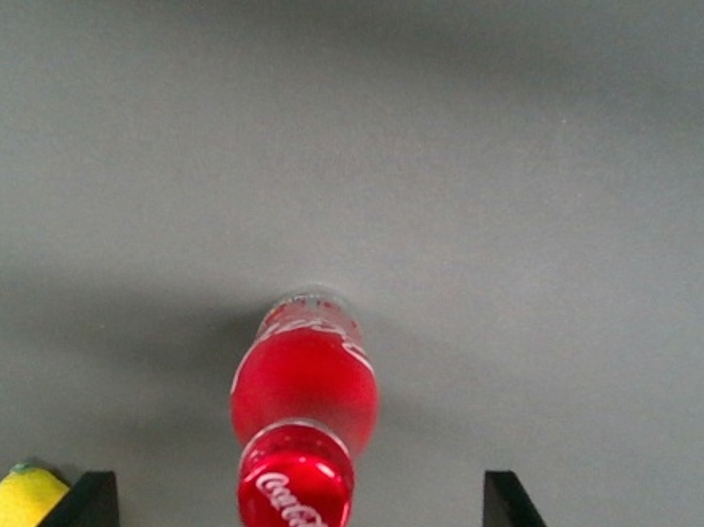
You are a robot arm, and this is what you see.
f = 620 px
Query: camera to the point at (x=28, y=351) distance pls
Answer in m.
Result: Depth: 0.308 m.
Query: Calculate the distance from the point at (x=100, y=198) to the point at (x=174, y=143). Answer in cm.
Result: 4.6 cm or so.
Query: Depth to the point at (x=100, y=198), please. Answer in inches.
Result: Estimated at 12.0 in.
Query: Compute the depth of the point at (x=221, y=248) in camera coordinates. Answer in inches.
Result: I'd estimate 12.2 in.
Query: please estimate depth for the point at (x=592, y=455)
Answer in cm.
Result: It's about 33.1 cm away.
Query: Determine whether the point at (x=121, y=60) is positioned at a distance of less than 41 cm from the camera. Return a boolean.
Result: True
